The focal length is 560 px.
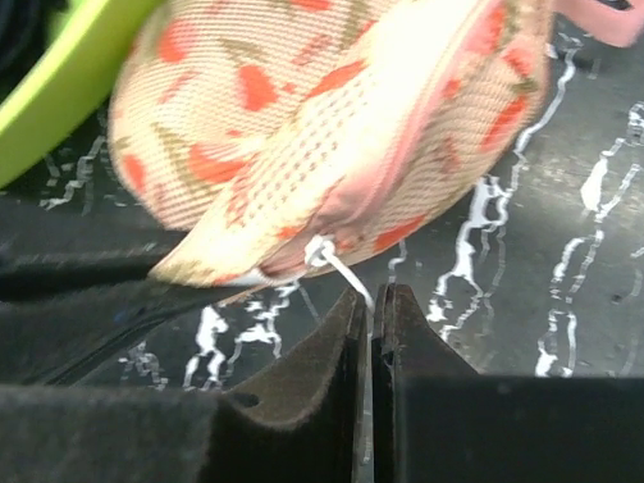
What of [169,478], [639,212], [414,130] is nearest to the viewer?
[169,478]

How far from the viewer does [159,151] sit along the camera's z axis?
277 millimetres

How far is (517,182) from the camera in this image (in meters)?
0.285

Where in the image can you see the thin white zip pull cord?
(342, 267)

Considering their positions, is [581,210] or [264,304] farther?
[264,304]

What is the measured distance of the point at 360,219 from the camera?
0.444 feet

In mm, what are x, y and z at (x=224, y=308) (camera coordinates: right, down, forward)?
(-57, 40, 349)

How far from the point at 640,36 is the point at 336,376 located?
268mm

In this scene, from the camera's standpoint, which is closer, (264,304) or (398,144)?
(398,144)

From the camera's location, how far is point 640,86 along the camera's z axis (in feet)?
0.857

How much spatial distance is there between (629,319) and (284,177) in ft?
0.727

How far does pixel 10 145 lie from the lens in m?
0.321

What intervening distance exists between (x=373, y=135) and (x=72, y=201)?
30.3 centimetres

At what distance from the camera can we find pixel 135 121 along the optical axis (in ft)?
0.940

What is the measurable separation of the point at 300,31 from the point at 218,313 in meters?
0.173

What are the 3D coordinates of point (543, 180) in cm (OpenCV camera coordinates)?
(11.7, -3.3, 28.1)

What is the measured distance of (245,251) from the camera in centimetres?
14.5

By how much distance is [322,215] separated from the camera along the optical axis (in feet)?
0.437
